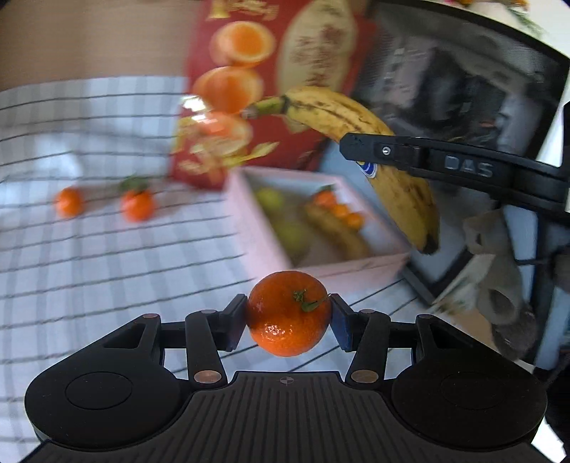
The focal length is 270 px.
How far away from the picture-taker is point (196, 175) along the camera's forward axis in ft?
1.309

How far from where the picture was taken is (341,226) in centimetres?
39.9

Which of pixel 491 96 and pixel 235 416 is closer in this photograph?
pixel 235 416

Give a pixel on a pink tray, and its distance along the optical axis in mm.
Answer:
(249, 228), 314 mm

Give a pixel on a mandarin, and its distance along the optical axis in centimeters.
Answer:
(288, 313), 12.1 centimeters

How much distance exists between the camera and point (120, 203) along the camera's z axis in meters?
0.331

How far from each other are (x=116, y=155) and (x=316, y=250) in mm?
336

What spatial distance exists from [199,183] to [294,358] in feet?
0.984

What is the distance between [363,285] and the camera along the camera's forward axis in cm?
33.8

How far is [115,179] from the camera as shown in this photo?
13.23 inches

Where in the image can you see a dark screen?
[463, 89]

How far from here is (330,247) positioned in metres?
0.396

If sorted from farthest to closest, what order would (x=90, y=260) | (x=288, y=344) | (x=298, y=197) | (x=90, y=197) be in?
(x=298, y=197), (x=90, y=197), (x=90, y=260), (x=288, y=344)

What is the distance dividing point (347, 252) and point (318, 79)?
262 millimetres

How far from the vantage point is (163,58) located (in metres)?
0.318

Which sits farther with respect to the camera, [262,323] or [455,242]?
[455,242]

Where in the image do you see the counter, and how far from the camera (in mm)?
(89, 256), 248 mm

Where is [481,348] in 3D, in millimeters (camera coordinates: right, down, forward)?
(61, 35, 61)

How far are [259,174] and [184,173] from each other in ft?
0.408

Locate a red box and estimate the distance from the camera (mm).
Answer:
(278, 71), 323 mm

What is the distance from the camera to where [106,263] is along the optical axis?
25.2 cm

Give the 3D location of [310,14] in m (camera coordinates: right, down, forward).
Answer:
(0.036, -0.318, 0.286)
